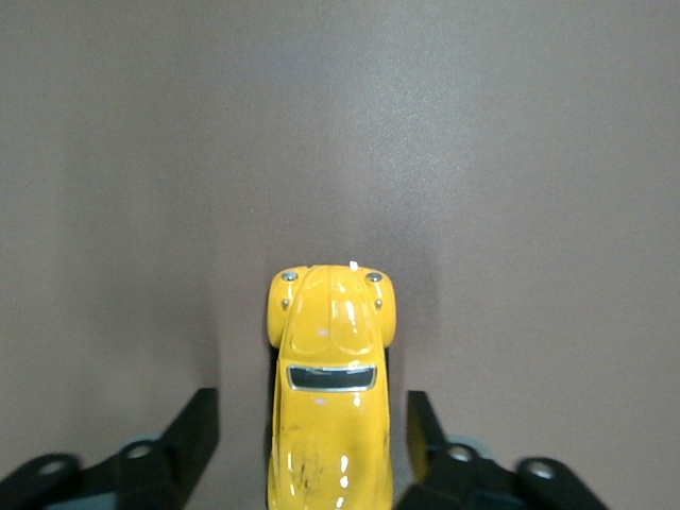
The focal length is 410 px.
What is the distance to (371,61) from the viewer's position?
0.541 feet

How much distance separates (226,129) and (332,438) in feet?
0.392

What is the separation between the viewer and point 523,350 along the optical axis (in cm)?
16.7

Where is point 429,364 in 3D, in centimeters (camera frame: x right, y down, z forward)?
(3.5, 4.3, 16.5)

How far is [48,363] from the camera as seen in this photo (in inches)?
6.11

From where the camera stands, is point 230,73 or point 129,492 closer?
point 129,492

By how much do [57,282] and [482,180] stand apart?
0.171 m

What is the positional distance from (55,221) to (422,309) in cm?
14.6

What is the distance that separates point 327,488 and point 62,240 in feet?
0.435

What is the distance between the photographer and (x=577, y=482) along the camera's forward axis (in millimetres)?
97

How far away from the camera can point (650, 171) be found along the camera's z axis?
0.563ft

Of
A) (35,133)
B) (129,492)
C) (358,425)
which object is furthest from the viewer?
(35,133)

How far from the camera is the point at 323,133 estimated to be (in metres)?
0.163

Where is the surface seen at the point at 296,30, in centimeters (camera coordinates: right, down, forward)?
(-1.8, -9.0, 16.3)

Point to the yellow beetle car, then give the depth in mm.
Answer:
(330,409), 127 mm

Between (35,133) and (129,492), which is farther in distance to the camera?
(35,133)

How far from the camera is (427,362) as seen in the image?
6.48 inches

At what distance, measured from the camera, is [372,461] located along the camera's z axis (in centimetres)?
12.9
